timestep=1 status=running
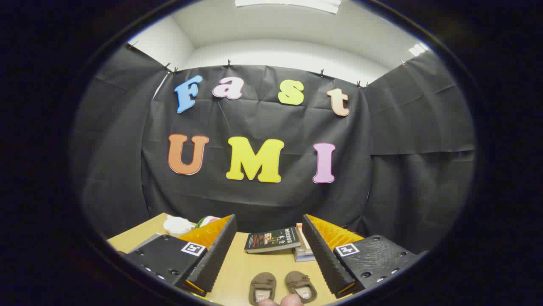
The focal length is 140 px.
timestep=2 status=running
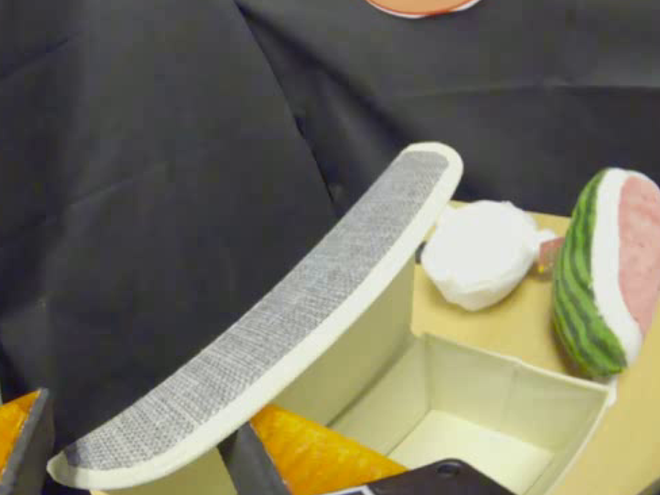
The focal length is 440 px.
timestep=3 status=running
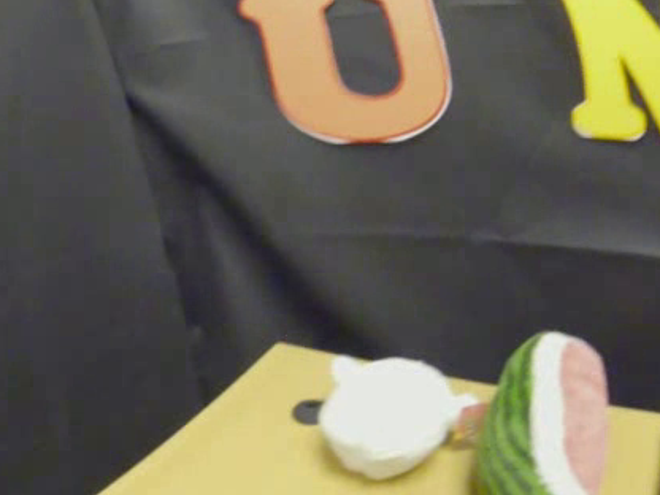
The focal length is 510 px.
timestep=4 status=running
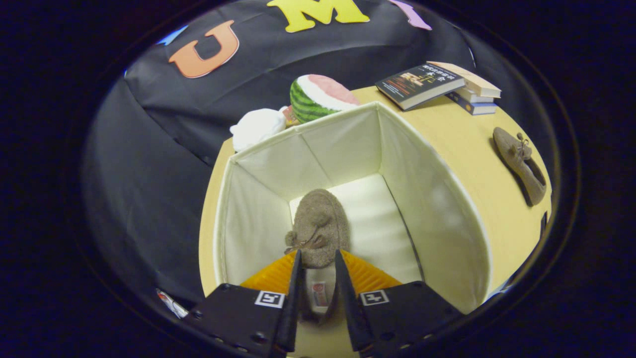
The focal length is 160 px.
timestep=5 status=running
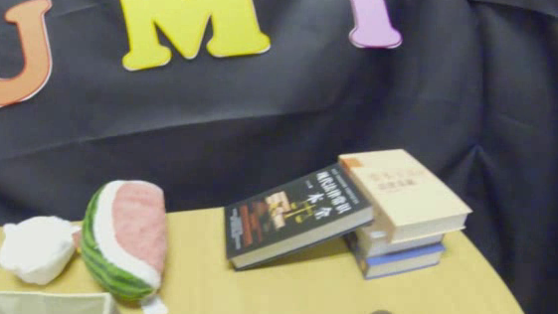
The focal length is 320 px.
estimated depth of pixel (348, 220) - 51.7 centimetres
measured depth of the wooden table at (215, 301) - 45.9 centimetres
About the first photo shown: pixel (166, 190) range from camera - 72.4 centimetres
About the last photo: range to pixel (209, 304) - 45.2 centimetres
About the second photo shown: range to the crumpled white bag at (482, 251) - 53.1 centimetres
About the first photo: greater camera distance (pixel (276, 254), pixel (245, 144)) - Pixel (245, 144)
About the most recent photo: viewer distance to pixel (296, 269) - 53.8 centimetres
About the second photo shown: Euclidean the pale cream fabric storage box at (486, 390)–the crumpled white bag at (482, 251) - 21.2 centimetres
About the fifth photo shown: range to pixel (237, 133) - 78.1 centimetres
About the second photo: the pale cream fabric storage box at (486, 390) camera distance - 37.7 centimetres
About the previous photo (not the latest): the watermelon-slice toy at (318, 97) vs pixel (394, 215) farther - The watermelon-slice toy at (318, 97)
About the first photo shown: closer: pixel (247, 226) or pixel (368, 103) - Pixel (247, 226)
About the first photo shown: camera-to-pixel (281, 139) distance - 85.9 centimetres
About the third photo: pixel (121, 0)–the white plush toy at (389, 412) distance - 91.2 centimetres
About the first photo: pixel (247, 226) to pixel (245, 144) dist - 61.7 centimetres
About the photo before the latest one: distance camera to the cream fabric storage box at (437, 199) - 10.5 centimetres
